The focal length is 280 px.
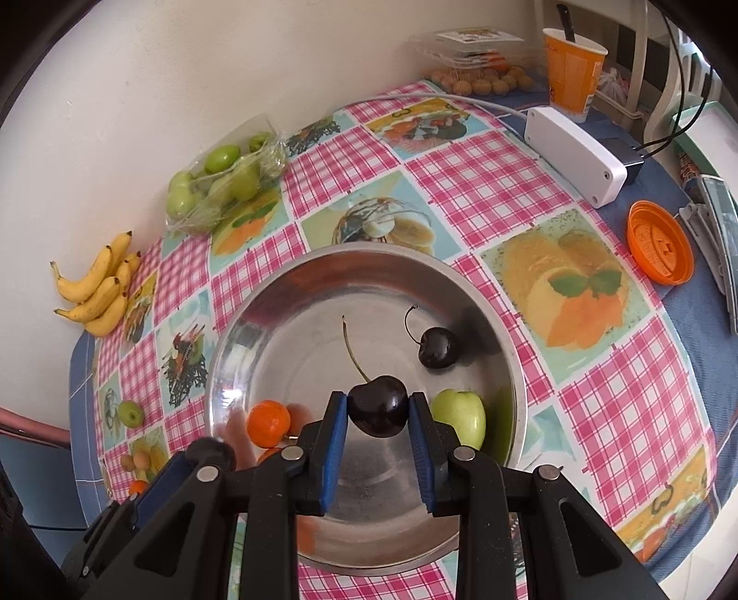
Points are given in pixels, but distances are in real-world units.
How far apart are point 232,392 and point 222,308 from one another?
0.334 feet

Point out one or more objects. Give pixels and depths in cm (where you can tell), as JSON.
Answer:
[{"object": "white wall", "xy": [185, 69]}, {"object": "tangerine", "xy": [269, 423], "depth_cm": 18.2}]

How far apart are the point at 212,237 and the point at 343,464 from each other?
32.0cm

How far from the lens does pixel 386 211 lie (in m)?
0.246

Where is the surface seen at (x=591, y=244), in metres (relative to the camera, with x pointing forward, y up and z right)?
(0.182, 0.068, 0.184)

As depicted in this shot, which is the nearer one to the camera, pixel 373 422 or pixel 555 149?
pixel 373 422

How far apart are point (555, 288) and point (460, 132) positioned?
0.666 feet

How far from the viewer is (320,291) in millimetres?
228

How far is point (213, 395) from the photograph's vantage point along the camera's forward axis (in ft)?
0.669

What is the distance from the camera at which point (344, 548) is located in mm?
151

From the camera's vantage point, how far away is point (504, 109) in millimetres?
230

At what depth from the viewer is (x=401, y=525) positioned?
0.160m

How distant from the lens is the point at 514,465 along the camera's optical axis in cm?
13.0

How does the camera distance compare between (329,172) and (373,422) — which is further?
(329,172)

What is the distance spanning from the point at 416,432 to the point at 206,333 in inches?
10.28

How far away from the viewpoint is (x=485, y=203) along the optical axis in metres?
0.222

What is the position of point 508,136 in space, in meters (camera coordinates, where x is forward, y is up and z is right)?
(0.237, 0.208, 0.148)

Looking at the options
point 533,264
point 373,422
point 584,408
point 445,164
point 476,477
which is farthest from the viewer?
point 445,164
